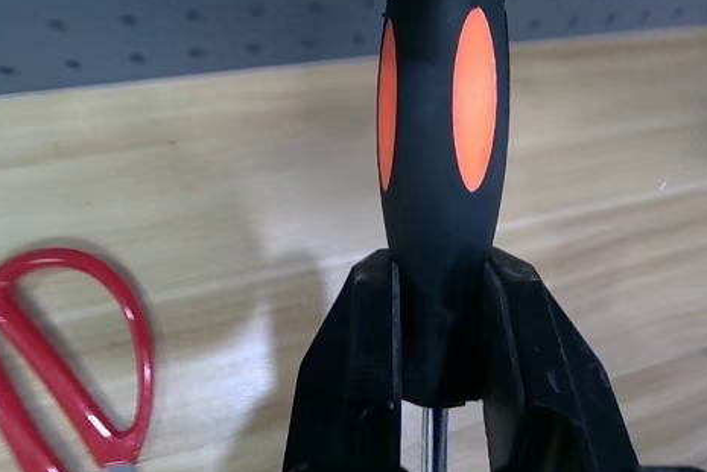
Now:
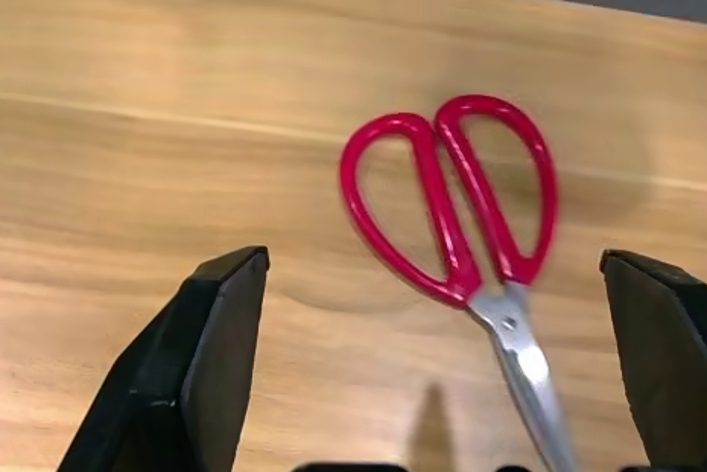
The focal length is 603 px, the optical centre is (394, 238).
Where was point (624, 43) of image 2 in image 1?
[208, 123]
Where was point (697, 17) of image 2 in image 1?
[283, 71]
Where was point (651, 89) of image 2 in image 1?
[246, 170]
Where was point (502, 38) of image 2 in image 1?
[57, 160]
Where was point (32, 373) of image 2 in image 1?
out of view
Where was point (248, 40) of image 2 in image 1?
out of view
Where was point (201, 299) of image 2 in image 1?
on the gripper
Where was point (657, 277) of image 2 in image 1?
on the gripper
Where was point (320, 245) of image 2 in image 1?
out of view
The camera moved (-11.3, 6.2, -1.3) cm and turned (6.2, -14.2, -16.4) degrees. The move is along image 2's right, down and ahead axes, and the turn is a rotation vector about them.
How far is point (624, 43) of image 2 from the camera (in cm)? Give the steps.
In image 1: (208, 123)
Lens distortion: small
With the camera's turn undone = (208, 123) rotated by (-6.2, 14.2, 16.4) degrees = (391, 168)
Parallax in x = 391 − 624 = -233 px
Pixels from centre = 391 − 394 = -3 px
Depth = (focal length × move right − pixels from centre × move ahead) ÷ parallax = (603 × (-11.3) − (-3) × (-1.3)) ÷ (-233) = (-6813.9 − 3.9) ÷ (-233) = -6817.8 ÷ (-233) = 29.3 cm
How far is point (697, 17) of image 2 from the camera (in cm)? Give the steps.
In image 1: (283, 71)
Lens distortion: small
With the camera's turn undone = (283, 71) rotated by (-6.2, 14.2, 16.4) degrees = (474, 137)
Parallax in x = 474 − 697 = -223 px
Pixels from centre = 474 − 394 = 80 px
Depth = (focal length × move right − pixels from centre × move ahead) ÷ parallax = (603 × (-11.3) − 80 × (-1.3)) ÷ (-223) = (-6813.9 − (-104)) ÷ (-223) = -6709.9 ÷ (-223) = 30.1 cm
